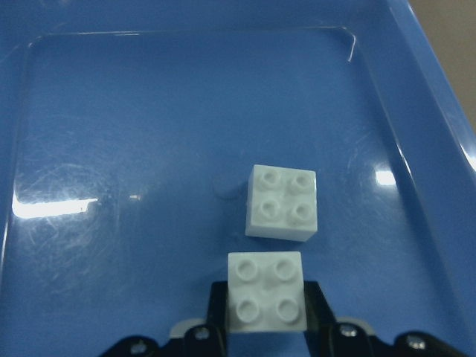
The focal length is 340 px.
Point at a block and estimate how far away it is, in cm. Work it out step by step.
Position in the image: (265, 280)
Edges: (266, 252), (267, 331)
Apparent span = sqrt((267 - 266)^2 + (331 - 252)^2) = 79 px
True span: about 3.1 cm
Distance from the camera = focal length * true span / apparent span = 340 * 3.1 / 79 = 13.3 cm
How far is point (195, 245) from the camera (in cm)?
17.1
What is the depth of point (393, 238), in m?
0.184
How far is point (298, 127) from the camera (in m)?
0.207
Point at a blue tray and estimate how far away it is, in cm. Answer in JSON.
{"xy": [141, 109], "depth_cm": 20.0}
